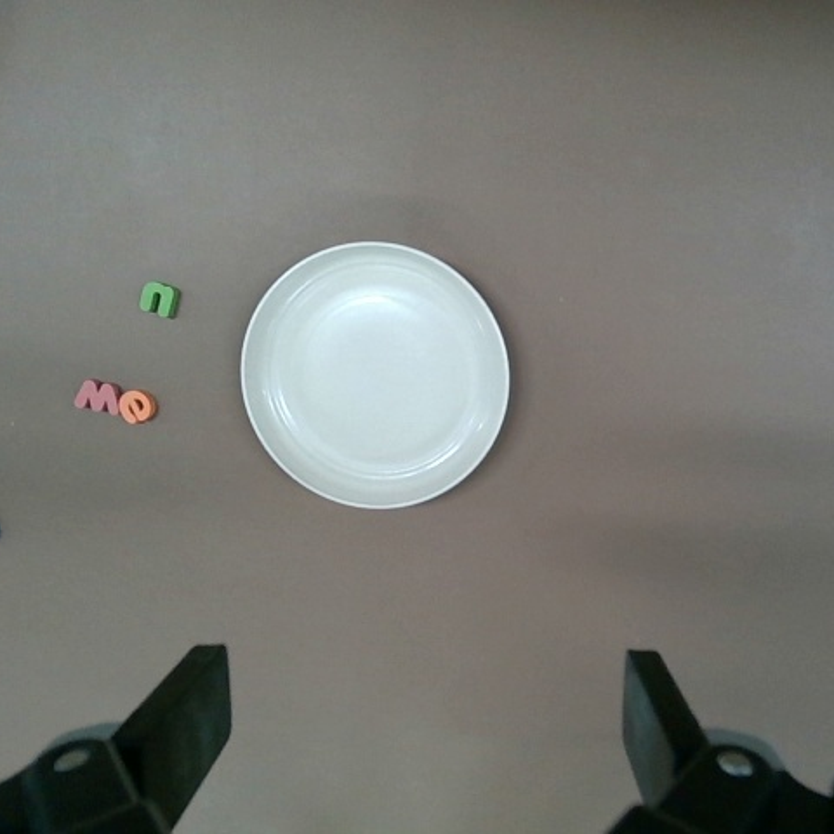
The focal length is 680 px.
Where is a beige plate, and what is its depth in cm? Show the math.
Position in the image: (377, 376)
Endpoints: (240, 375), (509, 375)
Span in pixels = 509 − 240 = 269 px
Actual span ≈ 20.0 cm
Distance = focal length × actual span ÷ span in pixels = 680 × 20.0 ÷ 269 = 50.6 cm
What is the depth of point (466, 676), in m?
0.571
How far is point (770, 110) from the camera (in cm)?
47.1
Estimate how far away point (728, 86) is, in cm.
46.9
